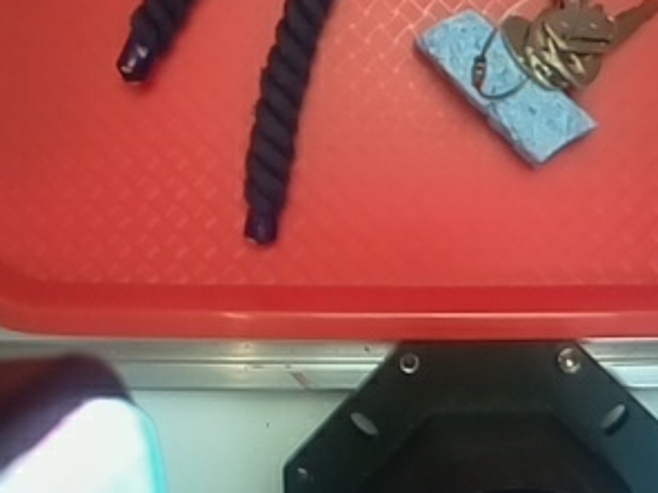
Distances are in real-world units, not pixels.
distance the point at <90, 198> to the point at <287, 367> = 10.3 centimetres.
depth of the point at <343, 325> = 28.3 centimetres.
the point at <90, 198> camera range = 30.4 centimetres.
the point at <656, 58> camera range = 27.3 centimetres.
